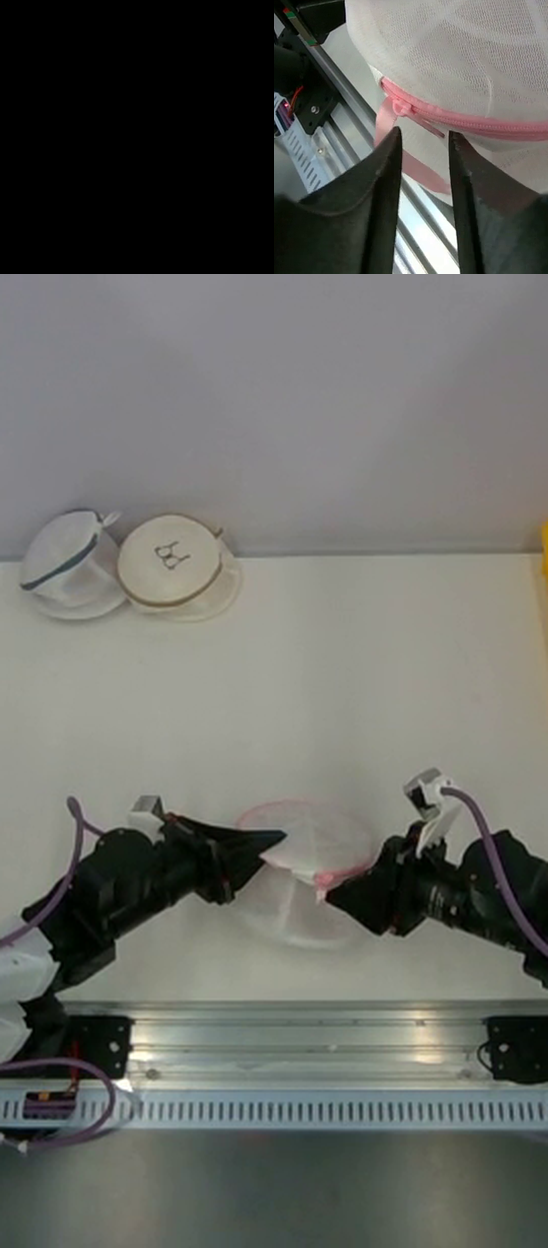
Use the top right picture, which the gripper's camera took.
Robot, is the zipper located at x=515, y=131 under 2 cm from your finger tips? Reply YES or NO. NO
